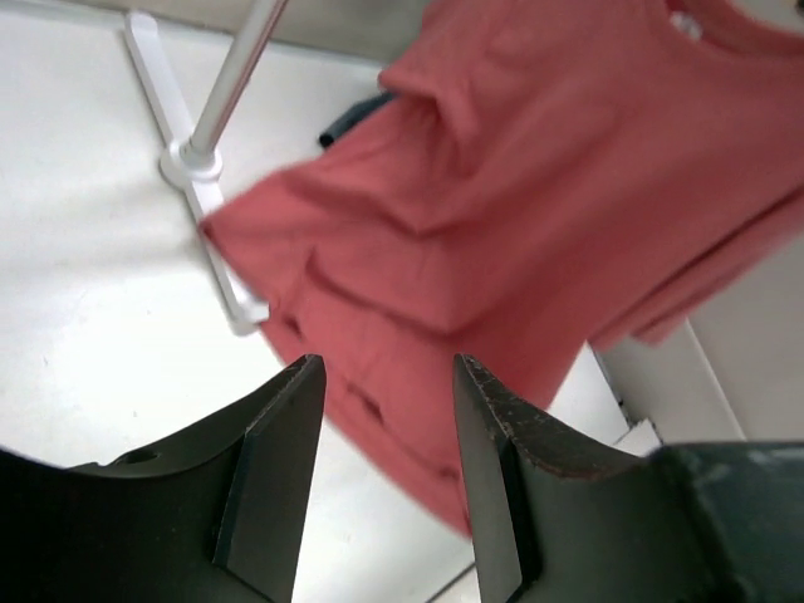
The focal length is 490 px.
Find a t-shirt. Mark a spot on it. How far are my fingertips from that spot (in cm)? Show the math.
Where the fingertips would meet: at (386, 362), depth ≈ 14.9 cm
T-shirt: at (575, 166), depth ≈ 50.6 cm
Forward = object depth − fingertip depth = 50.6 − 14.9 = 35.7 cm
Right of the fingertips ≈ 18.2 cm
Down from the fingertips ≈ -16.3 cm
Distance = √(forward² + right² + down²) = √(35.7² + 18.2² + (-16.3)²) = 43.3 cm
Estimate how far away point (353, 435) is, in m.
0.528
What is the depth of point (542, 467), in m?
0.062
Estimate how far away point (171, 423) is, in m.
0.430
